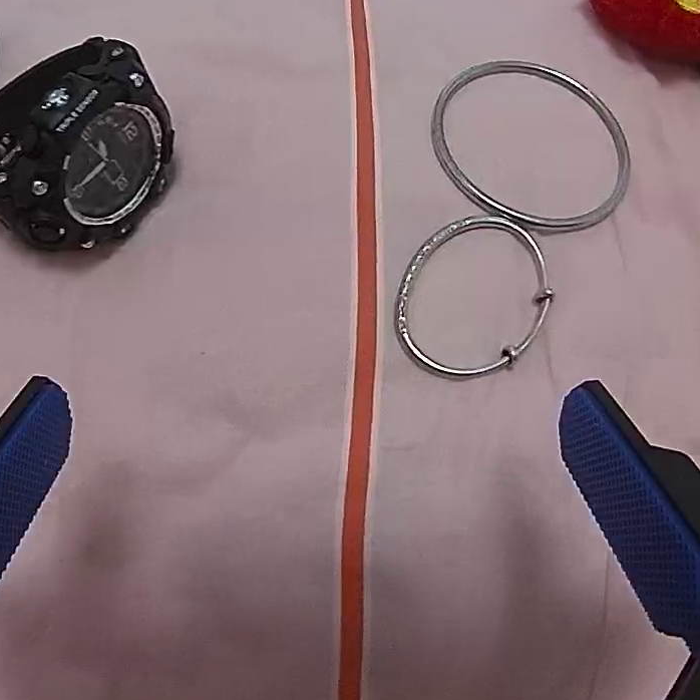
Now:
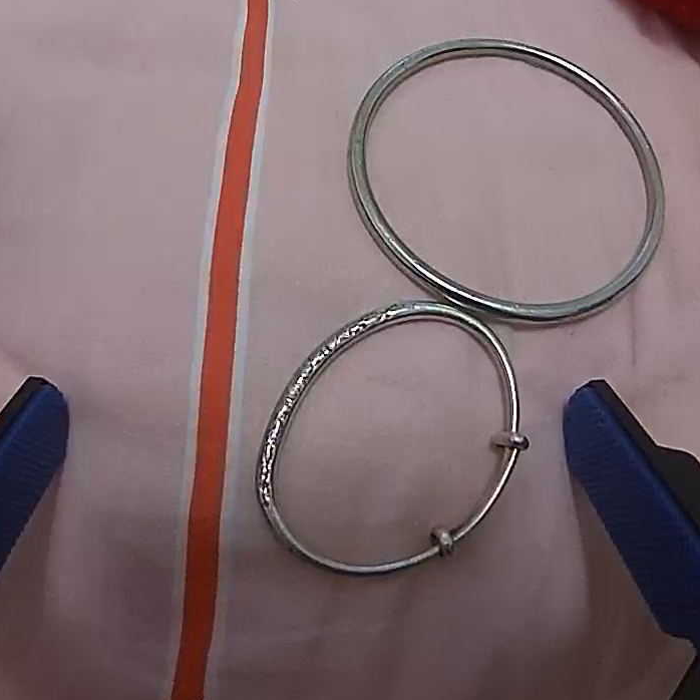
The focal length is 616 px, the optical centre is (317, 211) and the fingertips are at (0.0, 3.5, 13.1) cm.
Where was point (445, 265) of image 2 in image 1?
[498, 194]
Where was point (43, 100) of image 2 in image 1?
[215, 92]
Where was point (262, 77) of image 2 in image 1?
[370, 81]
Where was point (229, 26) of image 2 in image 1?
[341, 47]
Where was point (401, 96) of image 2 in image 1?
[462, 95]
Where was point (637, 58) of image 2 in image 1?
[612, 72]
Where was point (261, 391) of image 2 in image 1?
[393, 268]
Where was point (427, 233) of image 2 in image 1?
[485, 177]
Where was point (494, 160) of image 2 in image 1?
[523, 135]
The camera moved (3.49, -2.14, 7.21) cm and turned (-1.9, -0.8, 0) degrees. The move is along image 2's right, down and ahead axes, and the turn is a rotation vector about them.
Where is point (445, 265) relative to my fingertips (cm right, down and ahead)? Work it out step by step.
In image 1: (498, 194)
Lens distortion: small
Corrected for the turn = (498, 194) rotated by (1.9, 0.8, 0) degrees = (508, 173)
Disparity in y = 173 - 265 = -92 px
Pixels from centre = 173 - 211 = -38 px
Depth = (focal length · move down - pixels from centre · move ahead) / disparity = (616 · (-2.14) - (-38) · 7.21) / (-92) = (-1318.24 - (-273.98)) / (-92) = -1044.26 / (-92) = 11.4 cm
Right of the camera = (x - centre x) · depth / focal length = (445 - 317) · 11.4 / 616 = 2.4 cm
Down from the camera = (y - centre y) · depth / focal length = (265 - 211) · 11.4 / 616 = 1.0 cm
Offset = (right, down, depth) - fingertips = (2.4, 1.0, 11.4) - (0.0, 3.5, 13.1) = (2.4, -2.5, -1.7) cm
If I closed now, would that point be between the fingertips? no
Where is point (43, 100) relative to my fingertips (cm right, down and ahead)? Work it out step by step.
In image 1: (215, 92)
Lens distortion: too large to triangulate
Depth ≈ 14.3 cm
Right of the camera ≈ -6.9 cm
Down from the camera ≈ -2.8 cm
Offset = (right, down, depth) - fingertips = (-6.9, -2.8, 14.3) - (0.0, 3.5, 13.1) = (-6.9, -6.3, 1.2) cm
If I closed now, would that point be between the fingertips? no
